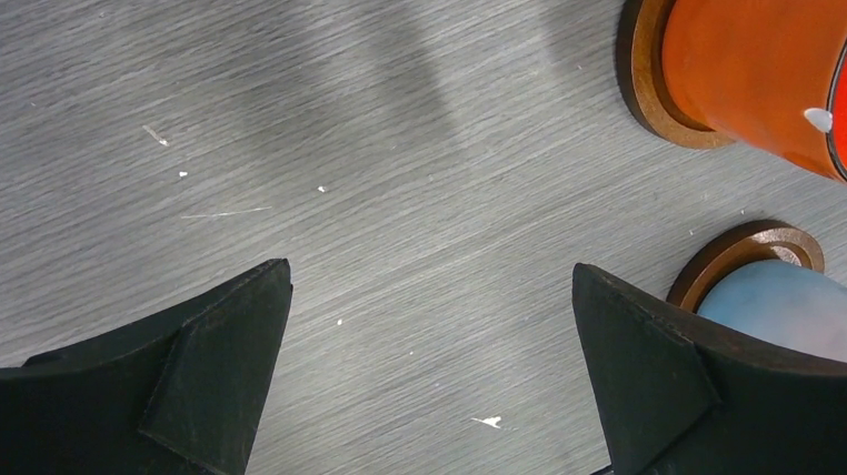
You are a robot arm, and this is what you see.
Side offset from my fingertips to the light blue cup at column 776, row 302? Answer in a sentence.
The side offset from the fingertips to the light blue cup at column 776, row 302 works out to 0.183 metres right.

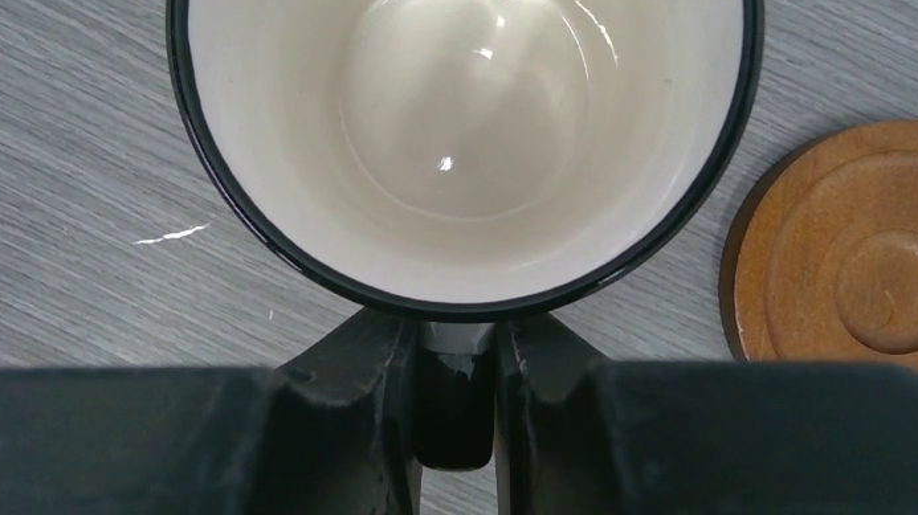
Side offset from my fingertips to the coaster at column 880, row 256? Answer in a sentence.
The side offset from the fingertips to the coaster at column 880, row 256 works out to 0.136 metres right.

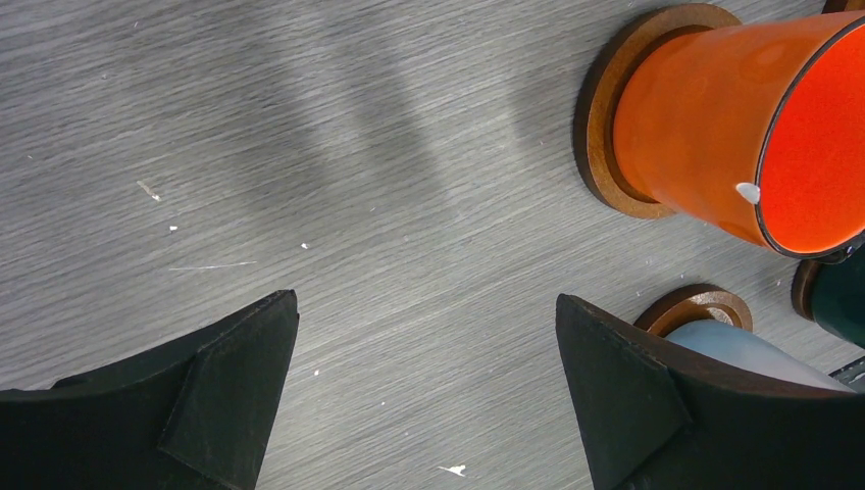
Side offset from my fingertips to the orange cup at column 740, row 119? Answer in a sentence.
The side offset from the fingertips to the orange cup at column 740, row 119 works out to 0.110 metres right.

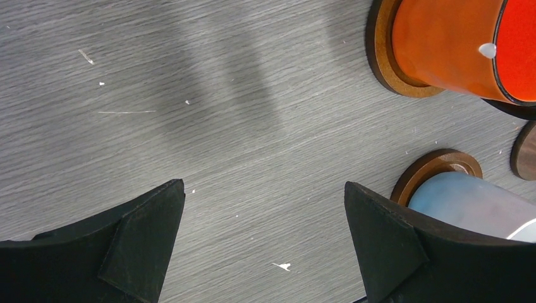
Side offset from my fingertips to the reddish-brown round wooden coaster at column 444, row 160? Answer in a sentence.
The side offset from the fingertips to the reddish-brown round wooden coaster at column 444, row 160 works out to 0.177 metres right.

